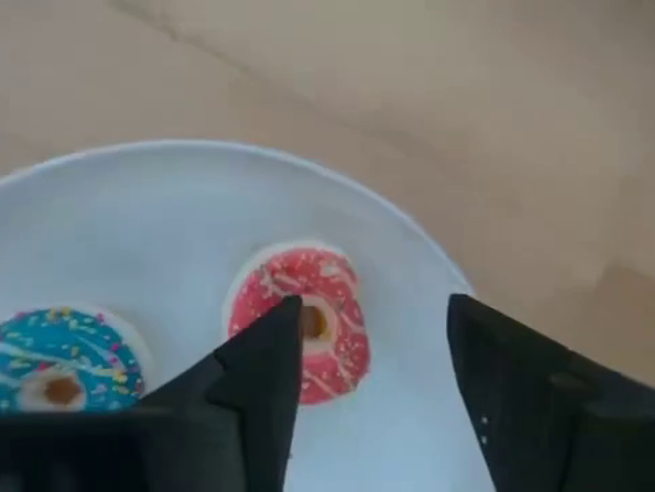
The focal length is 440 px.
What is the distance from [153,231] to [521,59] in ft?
0.441

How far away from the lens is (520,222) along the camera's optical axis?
0.160 m

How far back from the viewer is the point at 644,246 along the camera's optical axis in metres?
0.172

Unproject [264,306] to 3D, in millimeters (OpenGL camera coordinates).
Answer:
(-17, -17, -123)

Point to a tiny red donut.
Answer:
(310,316)

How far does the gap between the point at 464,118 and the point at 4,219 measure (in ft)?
0.459

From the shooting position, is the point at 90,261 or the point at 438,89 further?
the point at 438,89

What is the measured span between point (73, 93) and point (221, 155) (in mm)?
51

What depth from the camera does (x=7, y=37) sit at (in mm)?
124

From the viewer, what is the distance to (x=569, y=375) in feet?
0.215

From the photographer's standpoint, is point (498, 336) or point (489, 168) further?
point (489, 168)

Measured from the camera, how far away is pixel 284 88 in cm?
13.9

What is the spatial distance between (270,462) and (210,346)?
0.186ft

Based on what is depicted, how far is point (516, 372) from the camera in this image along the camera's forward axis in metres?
0.073

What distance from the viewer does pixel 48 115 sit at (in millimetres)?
128

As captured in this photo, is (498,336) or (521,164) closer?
(498,336)

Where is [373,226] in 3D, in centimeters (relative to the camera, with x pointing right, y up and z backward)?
(1.3, 0.6, -13.0)

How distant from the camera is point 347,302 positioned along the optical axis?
0.129 metres
